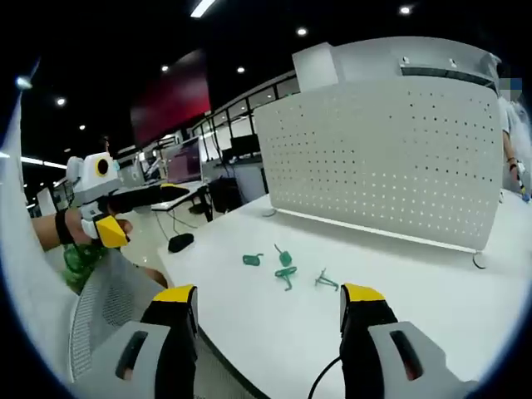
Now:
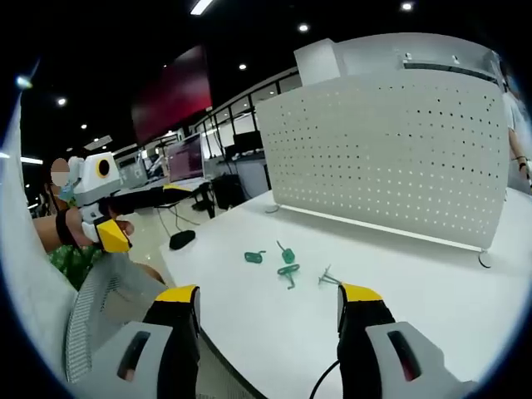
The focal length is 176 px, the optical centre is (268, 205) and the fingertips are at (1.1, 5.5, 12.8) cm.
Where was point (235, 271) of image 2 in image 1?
[233, 273]
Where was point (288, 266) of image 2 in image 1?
[286, 268]
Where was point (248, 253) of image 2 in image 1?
[246, 256]
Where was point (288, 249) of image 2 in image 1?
[285, 252]
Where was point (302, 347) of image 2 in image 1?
[299, 346]
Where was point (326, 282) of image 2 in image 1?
[322, 284]
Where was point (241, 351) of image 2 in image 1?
[240, 351]
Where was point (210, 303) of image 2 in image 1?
[209, 305]
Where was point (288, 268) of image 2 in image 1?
[285, 270]
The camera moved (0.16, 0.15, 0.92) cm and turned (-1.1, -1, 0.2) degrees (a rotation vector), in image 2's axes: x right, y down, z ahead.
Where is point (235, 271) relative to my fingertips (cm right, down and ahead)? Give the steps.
Match in image 1: (233, 273)
Lens distortion: small
Without the rotation = (233, 273) rotated by (1.1, 1, -0.2) degrees = (237, 269)
Parallax in x = 237 − 235 = 2 px, too small to triangulate
Depth by eye ≈ 35.9 cm
Right of the camera ≈ -7.2 cm
Down from the camera ≈ 14.4 cm
From the fingertips = (right, down, depth) − fingertips = (-7.2, 14.4, 35.9) − (1.1, 5.5, 12.8) = (-8.3, 8.9, 23.1) cm
Between the fingers? no
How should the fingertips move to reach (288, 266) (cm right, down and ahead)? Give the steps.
Match in image 1: (286, 268)
Lens distortion: small
Without the rotation = (286, 268) rotated by (1.1, 1, -0.2) degrees = (289, 264)
Parallax in y = 264 − 266 = -2 px, too small to triangulate
Depth by eye ≈ 32.0 cm
Right of the camera ≈ 3.8 cm
Down from the camera ≈ 11.7 cm
From the fingertips = (right, down, depth) − fingertips = (3.8, 11.7, 32.0) − (1.1, 5.5, 12.8) = (2.7, 6.2, 19.2) cm
Between the fingers? no
